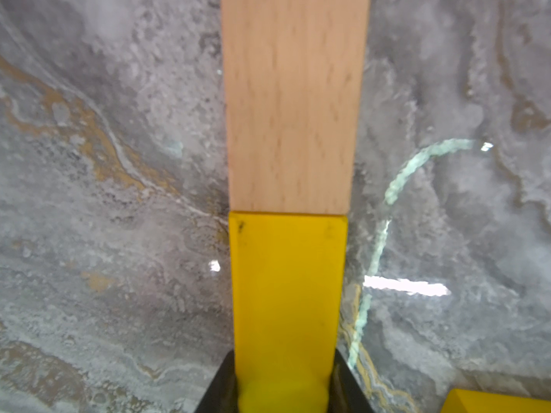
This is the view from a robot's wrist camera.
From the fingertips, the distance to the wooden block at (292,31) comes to 4 in.
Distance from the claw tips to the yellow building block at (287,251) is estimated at 2 in.
